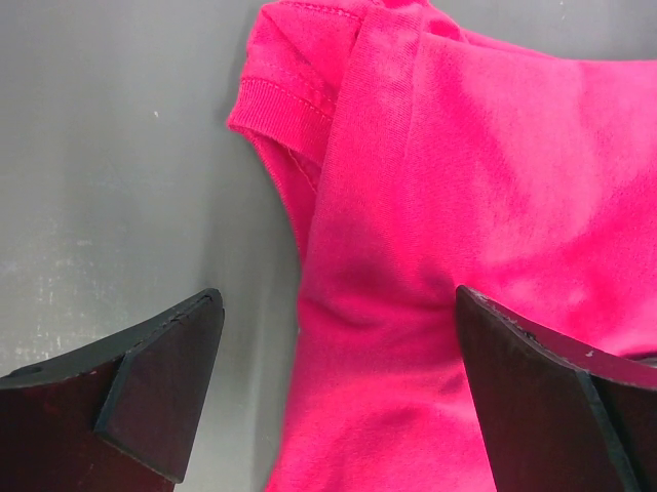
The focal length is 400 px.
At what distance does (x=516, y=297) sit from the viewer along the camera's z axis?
0.517ft

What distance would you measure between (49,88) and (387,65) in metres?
0.12

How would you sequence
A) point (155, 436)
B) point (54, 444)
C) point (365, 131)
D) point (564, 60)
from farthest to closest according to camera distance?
point (564, 60)
point (365, 131)
point (155, 436)
point (54, 444)

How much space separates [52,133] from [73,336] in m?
0.07

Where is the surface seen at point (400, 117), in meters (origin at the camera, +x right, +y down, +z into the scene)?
(0.023, -0.044, 0.137)

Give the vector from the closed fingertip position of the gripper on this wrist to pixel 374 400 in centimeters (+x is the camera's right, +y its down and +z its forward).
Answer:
(1.4, 3.9, 0.1)

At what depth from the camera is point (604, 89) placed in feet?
0.52

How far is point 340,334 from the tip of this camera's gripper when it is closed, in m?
0.01

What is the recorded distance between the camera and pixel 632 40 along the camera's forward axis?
186 mm

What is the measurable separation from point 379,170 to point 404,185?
0.034ft

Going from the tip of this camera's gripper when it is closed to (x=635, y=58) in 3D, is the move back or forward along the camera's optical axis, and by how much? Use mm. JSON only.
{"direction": "forward", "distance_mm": 38}

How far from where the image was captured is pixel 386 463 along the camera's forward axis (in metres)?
0.15

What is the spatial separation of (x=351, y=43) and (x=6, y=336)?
0.520ft

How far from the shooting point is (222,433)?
15.6 centimetres

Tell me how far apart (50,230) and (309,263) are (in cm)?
9.1

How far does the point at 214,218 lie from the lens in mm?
151

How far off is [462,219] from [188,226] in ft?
0.33

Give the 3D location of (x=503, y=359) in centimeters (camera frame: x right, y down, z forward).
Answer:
(4.4, 2.9, 10.4)

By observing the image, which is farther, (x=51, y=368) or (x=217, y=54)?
(x=217, y=54)

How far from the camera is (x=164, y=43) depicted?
0.14 m

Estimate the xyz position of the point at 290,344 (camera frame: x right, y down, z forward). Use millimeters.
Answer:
(-17, 39, 160)

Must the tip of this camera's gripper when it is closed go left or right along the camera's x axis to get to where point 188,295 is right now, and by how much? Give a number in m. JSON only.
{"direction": "left", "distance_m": 0.056}

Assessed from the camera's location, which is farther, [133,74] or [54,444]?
[133,74]

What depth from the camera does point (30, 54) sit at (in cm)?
13.4

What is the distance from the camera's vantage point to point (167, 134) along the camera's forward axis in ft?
0.47

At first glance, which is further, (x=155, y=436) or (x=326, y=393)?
(x=326, y=393)

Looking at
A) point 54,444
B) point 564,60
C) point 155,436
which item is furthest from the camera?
point 564,60
